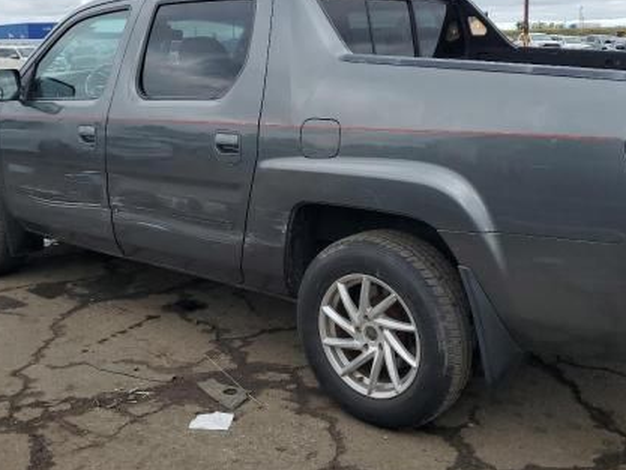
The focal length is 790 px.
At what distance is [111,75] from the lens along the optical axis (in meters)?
4.06

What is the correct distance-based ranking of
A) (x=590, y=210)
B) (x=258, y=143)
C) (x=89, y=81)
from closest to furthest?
1. (x=590, y=210)
2. (x=258, y=143)
3. (x=89, y=81)

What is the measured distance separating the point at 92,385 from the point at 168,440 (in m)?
0.69

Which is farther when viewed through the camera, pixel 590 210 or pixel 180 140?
pixel 180 140

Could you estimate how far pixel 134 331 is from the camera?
14.2 ft

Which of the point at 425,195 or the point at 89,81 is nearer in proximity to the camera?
the point at 425,195

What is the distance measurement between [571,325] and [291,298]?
1312mm

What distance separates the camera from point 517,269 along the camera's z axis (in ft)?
8.81

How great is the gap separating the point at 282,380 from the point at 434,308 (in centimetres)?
109

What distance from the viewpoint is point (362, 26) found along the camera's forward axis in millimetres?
3575

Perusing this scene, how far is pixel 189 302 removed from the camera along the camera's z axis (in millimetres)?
4772

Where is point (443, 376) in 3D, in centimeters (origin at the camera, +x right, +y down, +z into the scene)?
(48, 52, 288)

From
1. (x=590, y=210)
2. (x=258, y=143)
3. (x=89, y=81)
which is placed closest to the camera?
(x=590, y=210)

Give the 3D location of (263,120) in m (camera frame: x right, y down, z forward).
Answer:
(-0.21, -0.48, 3.29)

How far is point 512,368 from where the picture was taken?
295cm

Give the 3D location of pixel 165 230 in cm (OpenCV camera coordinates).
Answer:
(-71, -2, 385)

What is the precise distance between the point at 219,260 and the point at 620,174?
1.88 meters

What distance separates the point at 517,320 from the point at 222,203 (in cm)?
142

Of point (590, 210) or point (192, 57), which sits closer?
point (590, 210)

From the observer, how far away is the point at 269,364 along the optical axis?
3866mm

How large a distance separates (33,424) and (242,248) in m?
1.12

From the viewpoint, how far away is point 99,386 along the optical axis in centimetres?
365

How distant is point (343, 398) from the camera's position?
128 inches
